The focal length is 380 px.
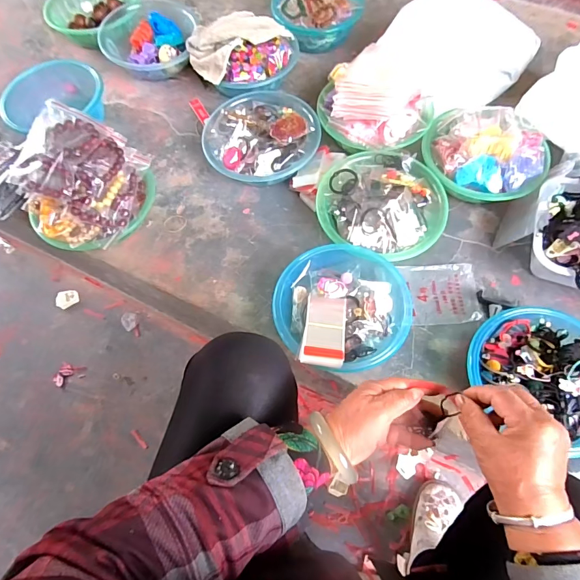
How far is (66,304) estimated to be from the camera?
94.0cm

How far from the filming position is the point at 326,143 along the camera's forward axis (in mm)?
859

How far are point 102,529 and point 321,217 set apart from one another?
0.58 m

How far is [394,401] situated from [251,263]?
0.47 meters

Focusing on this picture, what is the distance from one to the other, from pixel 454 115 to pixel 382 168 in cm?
20.9

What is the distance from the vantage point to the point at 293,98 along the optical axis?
0.87 meters

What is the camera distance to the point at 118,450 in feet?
2.55

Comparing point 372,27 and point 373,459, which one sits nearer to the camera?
point 373,459

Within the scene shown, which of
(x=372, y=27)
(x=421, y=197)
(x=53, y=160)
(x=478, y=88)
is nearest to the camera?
(x=53, y=160)

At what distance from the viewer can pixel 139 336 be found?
2.943 ft

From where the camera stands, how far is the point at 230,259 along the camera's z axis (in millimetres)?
763

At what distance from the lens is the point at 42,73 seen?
0.91 meters

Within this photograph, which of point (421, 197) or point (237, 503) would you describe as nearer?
point (237, 503)

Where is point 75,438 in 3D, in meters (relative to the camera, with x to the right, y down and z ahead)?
(-0.451, 0.316, 0.791)

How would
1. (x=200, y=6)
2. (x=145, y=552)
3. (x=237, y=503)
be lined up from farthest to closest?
(x=200, y=6)
(x=237, y=503)
(x=145, y=552)

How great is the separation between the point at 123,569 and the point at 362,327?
0.46m

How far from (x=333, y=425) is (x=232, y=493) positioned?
107 mm

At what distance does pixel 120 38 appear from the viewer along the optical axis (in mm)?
999

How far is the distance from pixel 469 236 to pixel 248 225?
44.3 cm

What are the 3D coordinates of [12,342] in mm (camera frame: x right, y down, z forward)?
(-660, 128, 910)

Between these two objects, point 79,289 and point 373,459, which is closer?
point 373,459

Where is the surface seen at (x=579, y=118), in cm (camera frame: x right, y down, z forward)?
(61.1, -35.9, 83.4)

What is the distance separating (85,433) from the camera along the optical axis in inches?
31.31
